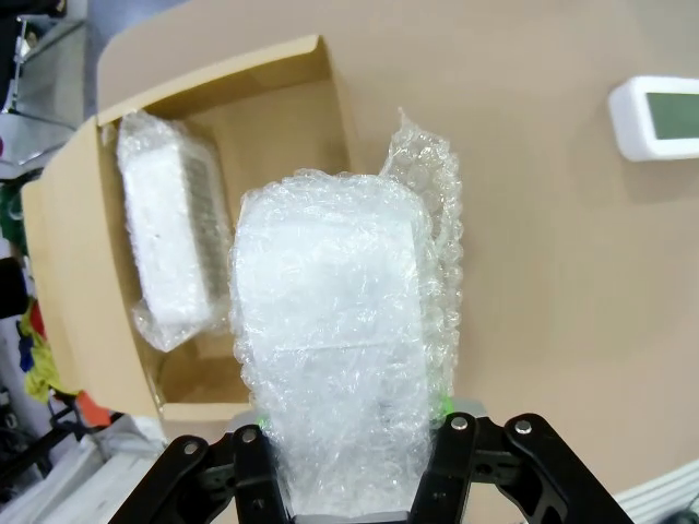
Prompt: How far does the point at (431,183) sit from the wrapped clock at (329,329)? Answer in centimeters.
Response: around 6.5 centimetres

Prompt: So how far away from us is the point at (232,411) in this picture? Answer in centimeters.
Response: around 25.9 centimetres

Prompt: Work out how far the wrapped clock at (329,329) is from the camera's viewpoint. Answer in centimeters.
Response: around 9.6 centimetres

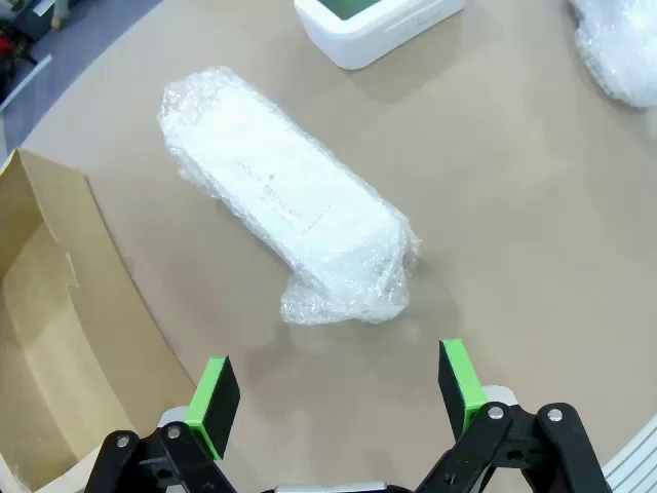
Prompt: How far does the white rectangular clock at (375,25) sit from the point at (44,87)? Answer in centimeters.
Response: around 233.0 centimetres

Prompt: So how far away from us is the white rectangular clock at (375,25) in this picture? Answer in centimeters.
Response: around 21.9 centimetres

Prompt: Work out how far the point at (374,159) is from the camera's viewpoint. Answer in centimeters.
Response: around 25.5 centimetres

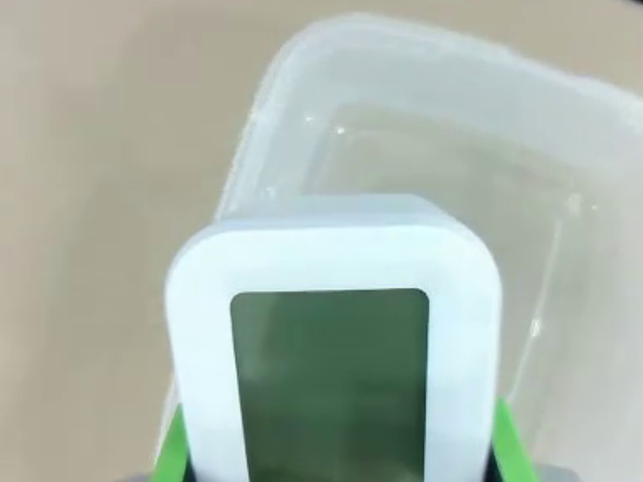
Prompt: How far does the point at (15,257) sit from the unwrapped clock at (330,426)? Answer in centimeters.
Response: around 29.5 centimetres

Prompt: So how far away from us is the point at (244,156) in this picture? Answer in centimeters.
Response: around 22.6 centimetres

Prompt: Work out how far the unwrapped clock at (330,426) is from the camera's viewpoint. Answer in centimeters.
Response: around 11.2 centimetres

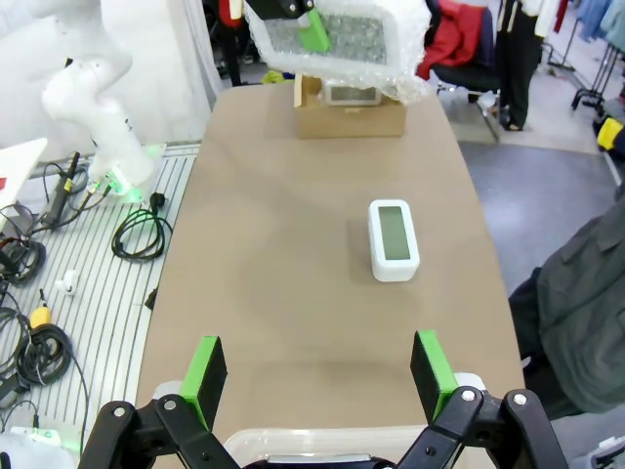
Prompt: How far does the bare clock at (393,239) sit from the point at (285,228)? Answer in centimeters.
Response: around 19.6 centimetres

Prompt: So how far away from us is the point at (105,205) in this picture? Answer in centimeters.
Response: around 88.0 centimetres

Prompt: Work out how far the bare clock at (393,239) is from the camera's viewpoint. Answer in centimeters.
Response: around 55.9 centimetres

